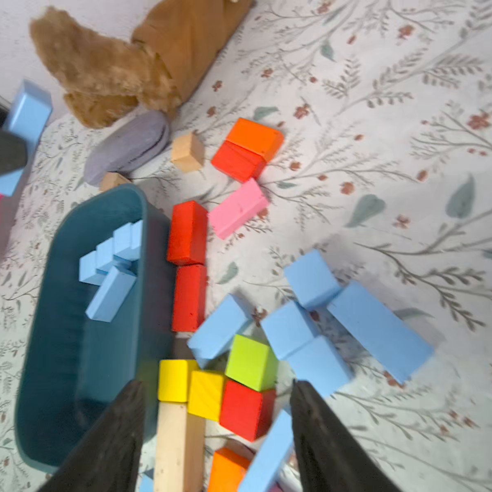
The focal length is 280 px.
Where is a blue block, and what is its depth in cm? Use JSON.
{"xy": [392, 342], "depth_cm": 17.8}
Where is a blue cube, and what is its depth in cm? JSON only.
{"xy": [288, 325], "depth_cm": 20.1}
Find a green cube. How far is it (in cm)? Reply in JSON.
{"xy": [252, 364], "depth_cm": 20.5}
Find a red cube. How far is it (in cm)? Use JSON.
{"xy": [247, 405], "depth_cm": 19.8}
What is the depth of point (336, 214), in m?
0.24
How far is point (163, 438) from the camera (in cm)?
22.3
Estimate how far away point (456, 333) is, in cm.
17.4
